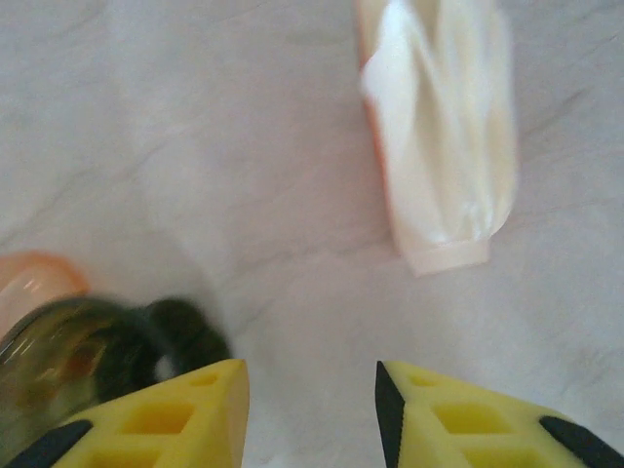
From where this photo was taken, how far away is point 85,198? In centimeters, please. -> 28.3
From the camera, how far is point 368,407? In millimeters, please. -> 233
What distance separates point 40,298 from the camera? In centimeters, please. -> 27.9
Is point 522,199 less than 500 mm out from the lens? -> yes
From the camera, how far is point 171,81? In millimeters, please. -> 283
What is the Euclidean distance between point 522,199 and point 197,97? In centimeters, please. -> 23.0
